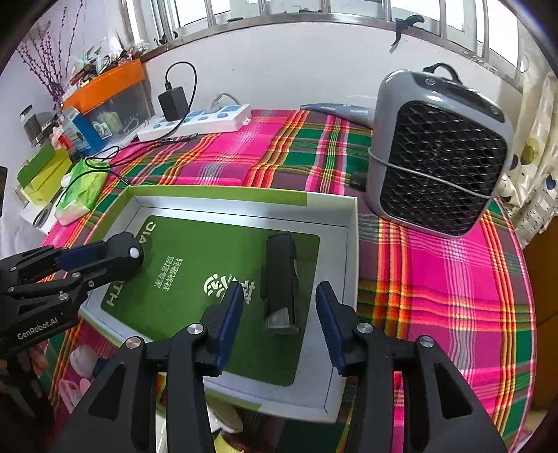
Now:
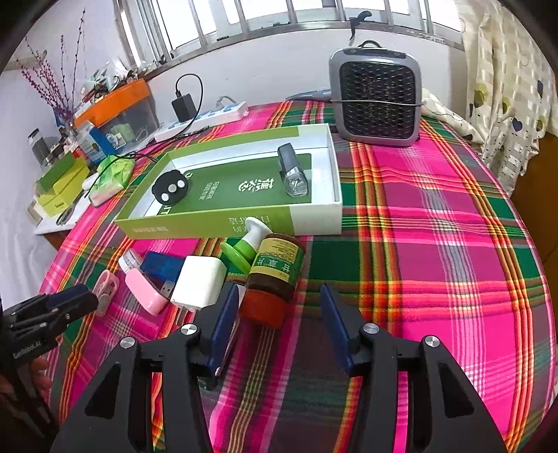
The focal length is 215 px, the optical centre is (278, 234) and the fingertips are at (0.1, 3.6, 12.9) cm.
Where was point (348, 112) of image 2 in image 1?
[392, 183]
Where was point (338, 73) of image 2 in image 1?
[396, 116]
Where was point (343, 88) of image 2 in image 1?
[397, 144]
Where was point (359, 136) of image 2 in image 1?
[397, 219]
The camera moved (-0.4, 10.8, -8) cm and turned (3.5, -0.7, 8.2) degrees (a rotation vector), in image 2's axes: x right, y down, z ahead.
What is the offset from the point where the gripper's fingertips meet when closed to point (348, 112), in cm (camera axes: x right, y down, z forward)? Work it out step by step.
Same point in image 1: (392, 183)
Lens distortion: too large to triangulate
Estimated depth ≈ 22.2 cm
Right of the camera ≈ 8.6 cm
Down from the camera ≈ -14.9 cm
From the fingertips = (right, down, depth) - fingertips = (8.6, -14.9, 22.2) - (0.1, 3.6, 12.9) = (8.5, -18.5, 9.3) cm
If I closed now, would that point be between the fingertips? no
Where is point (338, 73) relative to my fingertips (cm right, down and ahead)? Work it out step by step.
Same point in image 1: (396, 116)
Lens distortion: too large to triangulate
Estimated depth ≈ 19.2 cm
Right of the camera ≈ 7.1 cm
Down from the camera ≈ -18.8 cm
From the fingertips = (right, down, depth) - fingertips = (7.1, -18.8, 19.2) - (0.1, 3.6, 12.9) = (7.0, -22.4, 6.3) cm
If I closed now, would that point be between the fingertips? no
